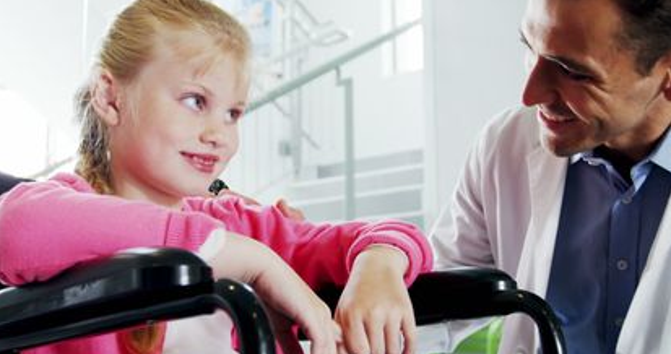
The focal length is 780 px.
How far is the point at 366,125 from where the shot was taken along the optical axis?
664 cm

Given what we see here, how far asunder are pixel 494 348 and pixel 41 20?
2657 mm

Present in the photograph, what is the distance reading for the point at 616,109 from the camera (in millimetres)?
1148

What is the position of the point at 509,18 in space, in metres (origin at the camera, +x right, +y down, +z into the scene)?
(0.68, -0.62, 2.98)

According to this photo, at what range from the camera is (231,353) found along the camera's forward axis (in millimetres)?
941

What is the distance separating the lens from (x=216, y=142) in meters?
0.95

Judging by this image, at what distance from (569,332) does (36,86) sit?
3.46 m

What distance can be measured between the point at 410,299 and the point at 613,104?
562mm

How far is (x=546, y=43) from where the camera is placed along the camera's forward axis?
3.69 feet

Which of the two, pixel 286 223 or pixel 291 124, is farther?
pixel 291 124

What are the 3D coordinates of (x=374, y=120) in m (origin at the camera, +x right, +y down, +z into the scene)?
(0.33, -0.48, 6.57)

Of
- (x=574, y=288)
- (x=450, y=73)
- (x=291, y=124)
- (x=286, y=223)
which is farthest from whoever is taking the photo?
(x=291, y=124)

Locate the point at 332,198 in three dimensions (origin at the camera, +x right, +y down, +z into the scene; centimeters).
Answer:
(-2, 14, 502)

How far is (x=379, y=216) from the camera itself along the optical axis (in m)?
4.52

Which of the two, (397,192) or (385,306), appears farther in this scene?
(397,192)

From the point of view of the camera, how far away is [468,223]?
143cm

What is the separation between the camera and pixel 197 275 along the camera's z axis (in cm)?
51

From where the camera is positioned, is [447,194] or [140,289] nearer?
[140,289]

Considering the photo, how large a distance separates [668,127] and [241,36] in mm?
700

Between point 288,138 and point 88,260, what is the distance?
5.61 metres

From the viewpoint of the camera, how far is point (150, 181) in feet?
3.15

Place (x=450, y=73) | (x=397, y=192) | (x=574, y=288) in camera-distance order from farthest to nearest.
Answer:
(x=397, y=192)
(x=450, y=73)
(x=574, y=288)

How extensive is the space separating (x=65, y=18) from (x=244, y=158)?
7.24 ft
